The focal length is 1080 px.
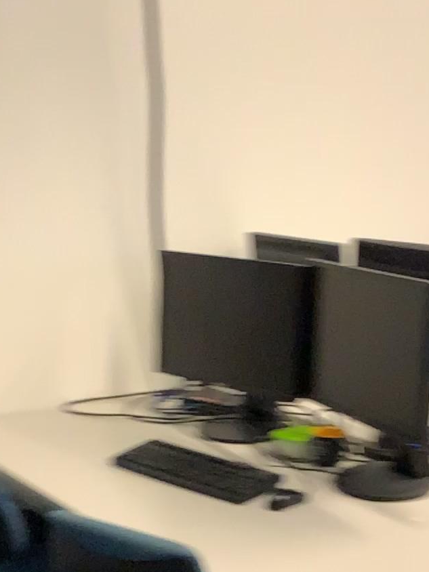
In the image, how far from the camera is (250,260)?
3.08 meters

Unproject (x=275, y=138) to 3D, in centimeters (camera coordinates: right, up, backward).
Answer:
(20, 49, -366)

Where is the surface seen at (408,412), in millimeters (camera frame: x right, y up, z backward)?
(436, -285, -2422)

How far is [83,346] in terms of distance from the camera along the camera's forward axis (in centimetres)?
335

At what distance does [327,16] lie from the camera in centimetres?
370

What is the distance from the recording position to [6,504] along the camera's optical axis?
7.79 feet

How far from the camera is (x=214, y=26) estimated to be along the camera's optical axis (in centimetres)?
347

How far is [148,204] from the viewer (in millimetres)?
3418

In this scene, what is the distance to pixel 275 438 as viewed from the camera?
2856 millimetres

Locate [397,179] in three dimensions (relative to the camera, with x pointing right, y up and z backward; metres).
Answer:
(0.67, 0.39, -4.00)

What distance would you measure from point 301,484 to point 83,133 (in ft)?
4.25

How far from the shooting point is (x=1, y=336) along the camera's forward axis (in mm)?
3185

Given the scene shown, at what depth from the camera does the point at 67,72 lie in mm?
3198
